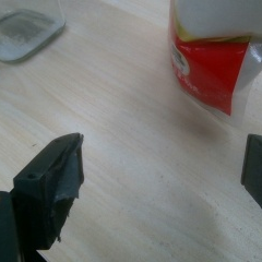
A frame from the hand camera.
> Does the pouch at (223, 53) lie beyond 6 centimetres of the camera? (yes/no)
yes
> nearer the camera? the point at (155, 151) or the point at (213, 226)
Going with the point at (213, 226).
> Length of the straight line joining the point at (226, 199) and the pouch at (223, 53) (cm)?
Around 8.0 centimetres, point to point.
> Estimate the true distance between the point at (155, 151) and the point at (96, 188). Answer in cm.
roughly 4.3 centimetres
> closer to camera: the point at (96, 188) or the point at (11, 200)?
That would be the point at (11, 200).
> Say which is nearer to the lens: the point at (96, 127) or the point at (226, 199).
the point at (226, 199)
> What's the camera's distance to the point at (232, 92) (cm)?
About 12.4 centimetres.
